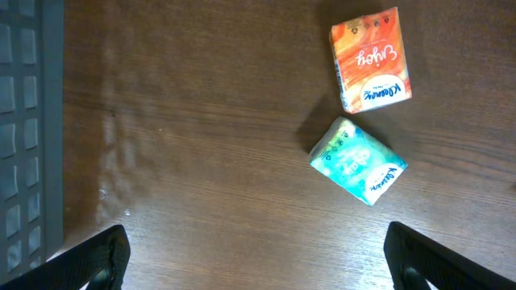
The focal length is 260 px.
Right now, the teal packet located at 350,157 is 16.4 cm from the gripper tips.
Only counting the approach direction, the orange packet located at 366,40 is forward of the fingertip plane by 15.6 cm.
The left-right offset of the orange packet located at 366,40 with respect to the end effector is 8.7 cm to the right.
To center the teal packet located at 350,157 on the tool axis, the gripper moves 8.2 cm to the right and 4.1 cm down.
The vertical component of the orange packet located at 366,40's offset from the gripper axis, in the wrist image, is 5.6 cm up.
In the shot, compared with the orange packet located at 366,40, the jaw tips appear lower.
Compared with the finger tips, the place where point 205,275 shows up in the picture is lower.
